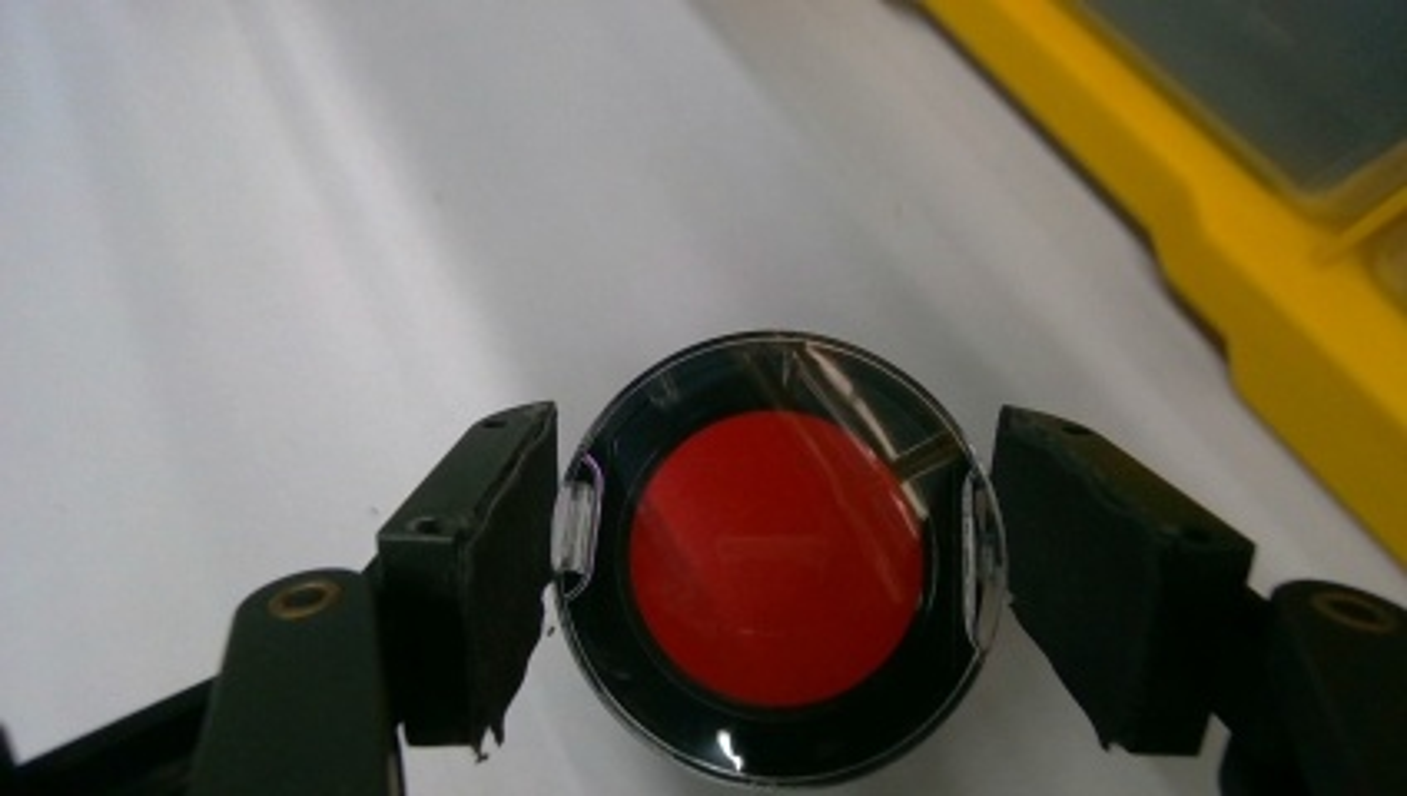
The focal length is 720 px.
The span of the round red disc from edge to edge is 3.3 cm.
